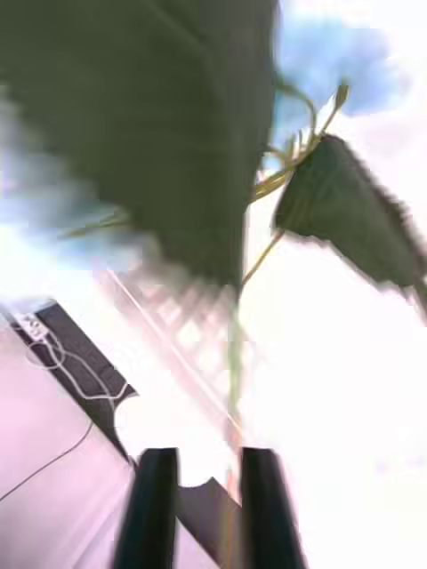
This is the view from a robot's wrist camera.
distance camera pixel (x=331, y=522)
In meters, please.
Roughly 0.409 m
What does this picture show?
A blurry, overexposed close-up of a plant with dark green leaves in front of two dark gripper fingers, with cables lying in the background at the lower left.
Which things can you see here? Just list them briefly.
Green leaves, a stem, blurry blue patches, two dark gripper fingers, a white cable, a thin dark cable
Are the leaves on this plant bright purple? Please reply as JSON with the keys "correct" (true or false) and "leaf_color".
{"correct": false, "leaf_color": "dark green"}
